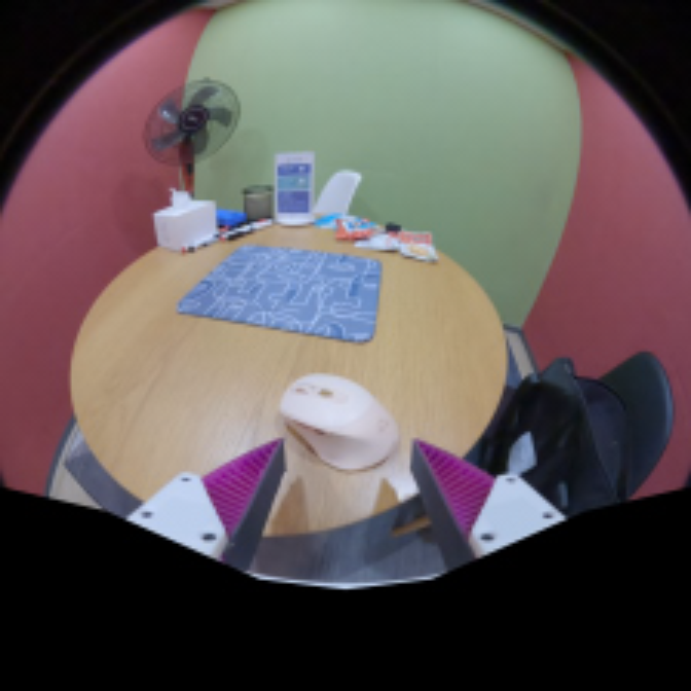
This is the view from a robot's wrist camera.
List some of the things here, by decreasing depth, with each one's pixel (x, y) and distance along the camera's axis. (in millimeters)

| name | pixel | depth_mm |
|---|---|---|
| white chair | [337, 195] | 1001 |
| snack packet | [343, 232] | 585 |
| snack packet | [380, 242] | 584 |
| snack packet | [417, 251] | 573 |
| white sign stand | [294, 174] | 567 |
| white tissue box | [180, 226] | 475 |
| blue patterned mouse pad | [282, 288] | 408 |
| beige computer mouse | [340, 421] | 207 |

